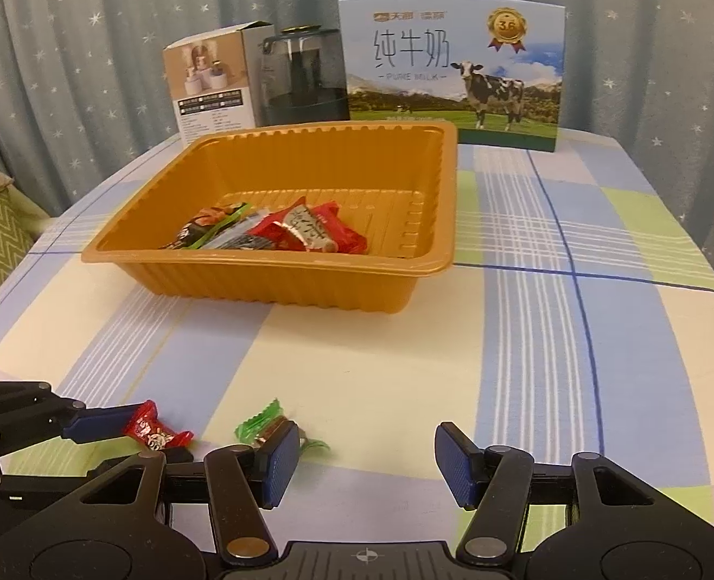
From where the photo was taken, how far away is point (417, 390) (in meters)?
0.220

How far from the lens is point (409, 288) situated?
9.60 inches

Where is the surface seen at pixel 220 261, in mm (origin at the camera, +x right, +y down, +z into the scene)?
(-79, -18, 227)

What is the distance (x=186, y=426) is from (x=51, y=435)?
8.3cm

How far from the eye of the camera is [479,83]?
440 millimetres

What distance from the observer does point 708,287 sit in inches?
9.95

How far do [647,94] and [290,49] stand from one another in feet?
1.956

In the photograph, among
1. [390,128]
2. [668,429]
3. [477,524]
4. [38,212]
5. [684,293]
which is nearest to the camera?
[477,524]

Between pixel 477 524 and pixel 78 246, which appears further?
pixel 78 246

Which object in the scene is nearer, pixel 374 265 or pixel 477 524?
pixel 477 524

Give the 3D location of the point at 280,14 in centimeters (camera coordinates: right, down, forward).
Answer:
(-14.2, -51.8, 62.2)

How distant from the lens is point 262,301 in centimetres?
28.5

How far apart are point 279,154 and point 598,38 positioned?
1.816 ft

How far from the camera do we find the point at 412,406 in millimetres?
212

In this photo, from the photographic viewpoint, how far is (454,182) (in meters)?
0.263

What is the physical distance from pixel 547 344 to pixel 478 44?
1.230ft

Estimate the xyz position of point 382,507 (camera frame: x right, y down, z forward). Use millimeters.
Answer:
(12, 101, 169)

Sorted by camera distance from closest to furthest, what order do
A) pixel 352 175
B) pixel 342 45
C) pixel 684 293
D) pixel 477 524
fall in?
pixel 477 524
pixel 684 293
pixel 352 175
pixel 342 45

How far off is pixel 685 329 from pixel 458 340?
7.06 inches

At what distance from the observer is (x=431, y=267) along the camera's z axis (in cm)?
20.2

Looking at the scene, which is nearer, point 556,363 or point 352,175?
point 556,363

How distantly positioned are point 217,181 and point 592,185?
16.21 inches

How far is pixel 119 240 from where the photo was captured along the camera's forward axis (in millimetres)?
292
